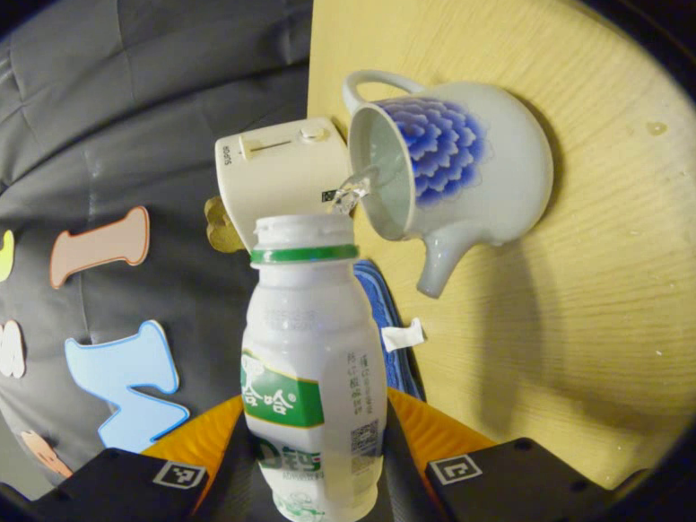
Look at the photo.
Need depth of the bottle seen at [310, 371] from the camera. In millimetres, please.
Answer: 82
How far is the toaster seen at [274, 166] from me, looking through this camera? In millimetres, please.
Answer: 299
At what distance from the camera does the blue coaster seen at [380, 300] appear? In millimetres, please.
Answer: 333
